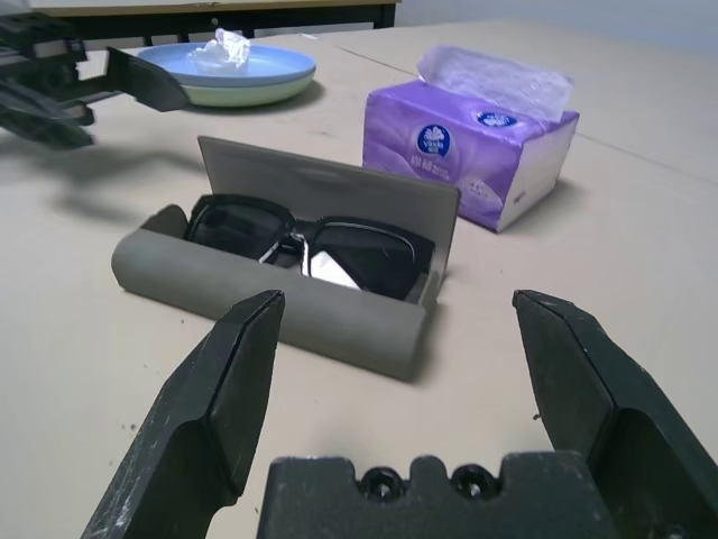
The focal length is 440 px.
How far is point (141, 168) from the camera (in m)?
0.34
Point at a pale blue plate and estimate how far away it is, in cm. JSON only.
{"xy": [273, 66], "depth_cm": 56.0}
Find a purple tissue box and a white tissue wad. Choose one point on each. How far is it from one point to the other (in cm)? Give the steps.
Purple tissue box: at (432, 134), depth ≈ 29.1 cm
White tissue wad: at (534, 92), depth ≈ 29.2 cm
Gap across the image ≈ 7.4 cm
Depth gap = 29.2 - 29.1 = 0.1 cm
Total distance = √(gap across the image² + depth gap²) = √(7.4² + 0.1²) = 7.4 cm
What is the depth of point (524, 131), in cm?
26.6
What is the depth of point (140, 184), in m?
0.32
